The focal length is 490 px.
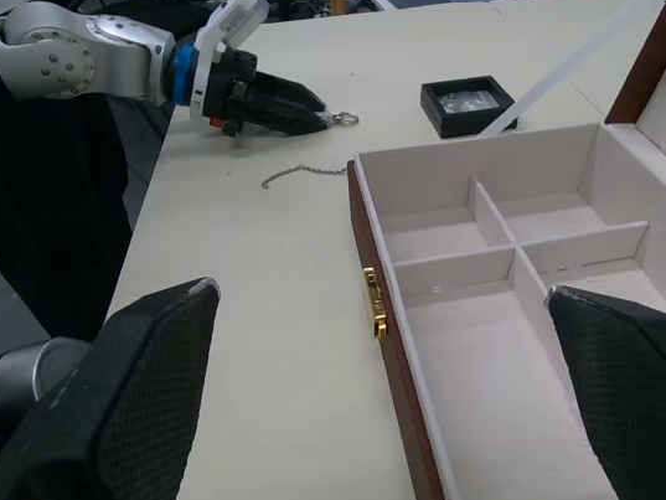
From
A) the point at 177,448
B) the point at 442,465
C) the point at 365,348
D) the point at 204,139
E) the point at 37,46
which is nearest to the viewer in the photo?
the point at 177,448

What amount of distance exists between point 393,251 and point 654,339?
0.799ft

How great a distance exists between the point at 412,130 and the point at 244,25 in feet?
0.547

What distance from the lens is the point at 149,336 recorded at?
70mm

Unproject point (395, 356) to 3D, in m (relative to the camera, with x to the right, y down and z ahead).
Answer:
(0.027, 0.046, 0.207)

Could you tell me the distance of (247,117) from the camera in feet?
1.385

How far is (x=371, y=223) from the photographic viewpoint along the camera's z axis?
26.6 cm

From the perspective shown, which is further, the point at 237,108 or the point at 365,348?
the point at 237,108

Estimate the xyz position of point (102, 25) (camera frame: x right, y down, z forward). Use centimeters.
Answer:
(-18.3, -17.8, 39.0)

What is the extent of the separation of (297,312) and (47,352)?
0.229 metres

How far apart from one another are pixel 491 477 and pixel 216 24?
0.371 metres

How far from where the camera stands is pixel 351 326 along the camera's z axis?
0.280 metres

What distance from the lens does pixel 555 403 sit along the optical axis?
0.223 m

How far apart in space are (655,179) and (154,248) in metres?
0.319

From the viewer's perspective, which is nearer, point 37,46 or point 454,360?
point 454,360

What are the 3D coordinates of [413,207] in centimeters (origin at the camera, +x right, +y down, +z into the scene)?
(5.4, -2.8, 32.5)

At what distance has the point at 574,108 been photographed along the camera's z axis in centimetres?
45.1

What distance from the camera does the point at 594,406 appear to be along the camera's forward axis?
84 mm

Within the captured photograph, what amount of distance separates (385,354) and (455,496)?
9.4cm

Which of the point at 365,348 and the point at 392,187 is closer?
the point at 365,348

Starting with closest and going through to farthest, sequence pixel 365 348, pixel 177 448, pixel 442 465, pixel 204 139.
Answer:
pixel 177 448 < pixel 442 465 < pixel 365 348 < pixel 204 139

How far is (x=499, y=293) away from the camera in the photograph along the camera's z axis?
0.275 meters

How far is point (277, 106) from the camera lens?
1.378 feet
